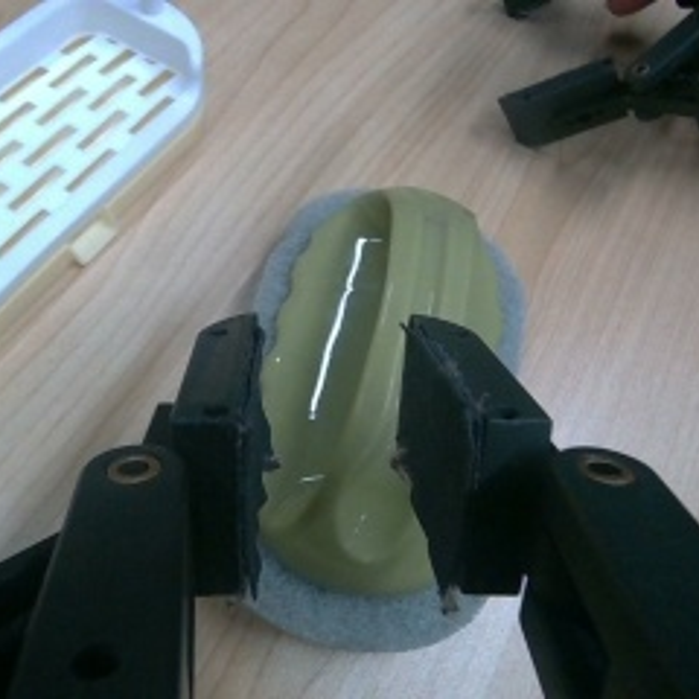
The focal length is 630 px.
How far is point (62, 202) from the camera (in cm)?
19.9
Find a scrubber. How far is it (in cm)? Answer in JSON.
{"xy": [382, 254], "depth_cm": 16.1}
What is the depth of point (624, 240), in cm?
23.4
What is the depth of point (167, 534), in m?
0.062
